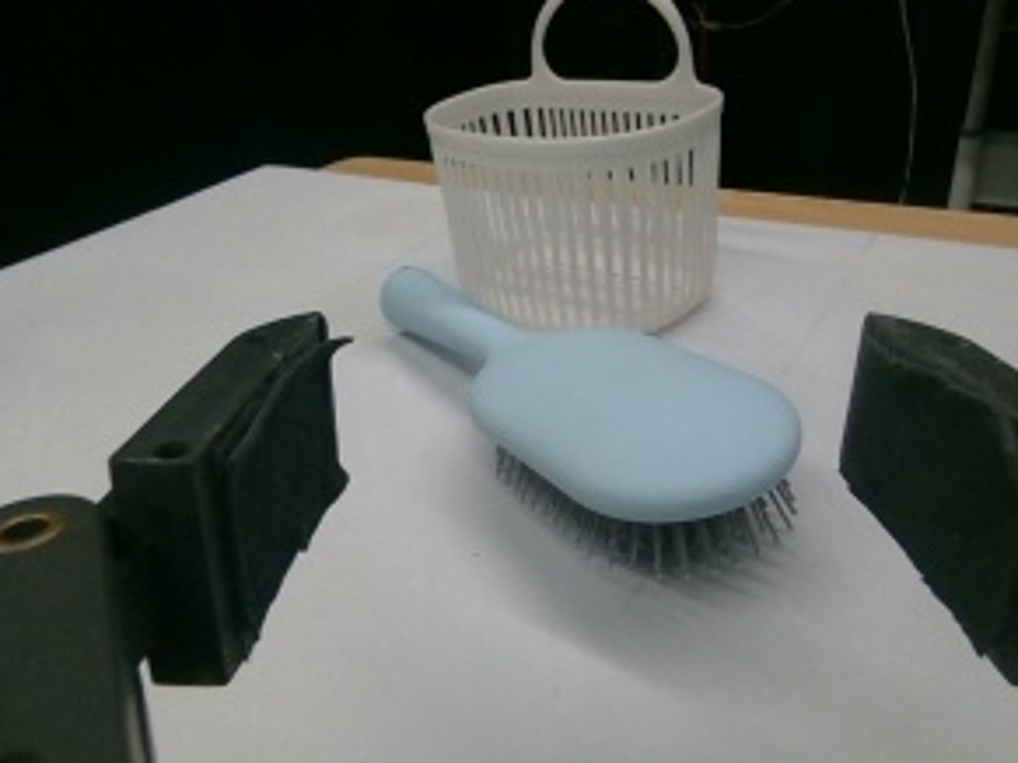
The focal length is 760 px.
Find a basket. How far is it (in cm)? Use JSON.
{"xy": [575, 159], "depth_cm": 28.5}
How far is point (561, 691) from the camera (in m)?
0.19
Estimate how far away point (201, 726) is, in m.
0.19
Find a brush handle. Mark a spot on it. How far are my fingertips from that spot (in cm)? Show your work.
Where the fingertips would meet: at (590, 387), depth: about 11.2 cm
Brush handle: at (425, 306), depth: about 32.9 cm
Forward = object depth - fingertip depth = 32.9 - 11.2 = 21.7 cm
Right of the fingertips: about -5.4 cm
Down from the fingertips: about -2.2 cm
Total distance = sqrt(forward^2 + right^2 + down^2) = sqrt(21.7^2 + (-5.4)^2 + (-2.2)^2) = 22.5 cm
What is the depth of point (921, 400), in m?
0.08
